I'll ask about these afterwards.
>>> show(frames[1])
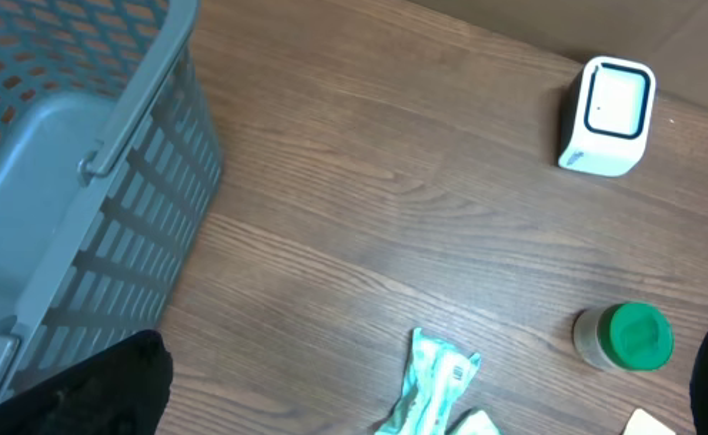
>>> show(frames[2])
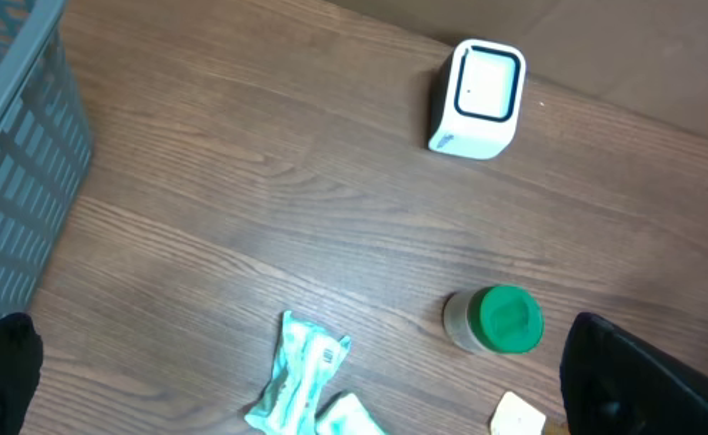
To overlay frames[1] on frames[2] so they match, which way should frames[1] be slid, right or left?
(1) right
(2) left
(2) left
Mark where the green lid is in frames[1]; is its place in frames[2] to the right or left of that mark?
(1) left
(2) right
(1) left
